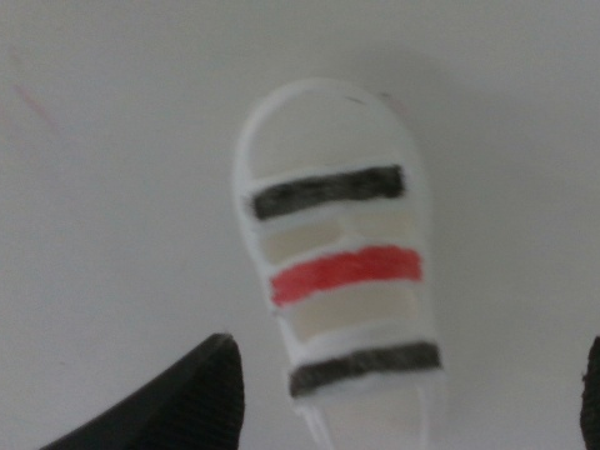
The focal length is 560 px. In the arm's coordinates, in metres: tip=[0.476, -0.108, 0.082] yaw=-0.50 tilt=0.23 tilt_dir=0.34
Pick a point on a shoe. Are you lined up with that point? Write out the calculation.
Shoe: at (338, 286)
Going straight down, the gripper lands at: (387, 328)
Gap right in the image ≈ -0.013 m
Gap up in the image ≈ 0.011 m
Image right, in the arm's axes = (cos(yaw), sin(yaw)) = (cos(-0.50), sin(-0.50)) = (0.878, -0.479)
Image up, in the arm's axes = (-sin(yaw), cos(yaw)) = (0.479, 0.878)
Move = gap right × image right + gap up × image up = -0.013 × (0.878, -0.479) + 0.011 × (0.479, 0.878) = (-0.006, 0.016) m
Target = tip + move = (0.476, -0.108) + (-0.006, 0.016) = (0.470, -0.092) m
Length of the move = √((-0.006)² + 0.016²) = 0.017 m
Lined up (within 0.02 m)? 0.017 < 0.02, so yes
